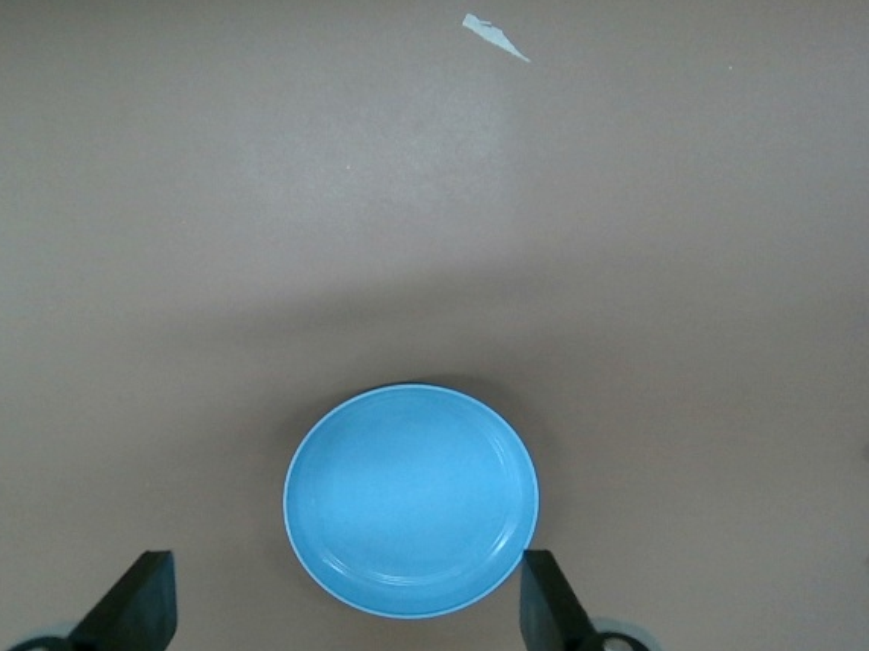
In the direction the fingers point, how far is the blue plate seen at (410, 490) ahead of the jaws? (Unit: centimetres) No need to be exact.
About 31 cm.
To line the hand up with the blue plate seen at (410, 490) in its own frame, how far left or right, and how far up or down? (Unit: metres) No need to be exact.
It's 0.03 m to the right and 0.09 m down in the gripper's frame.
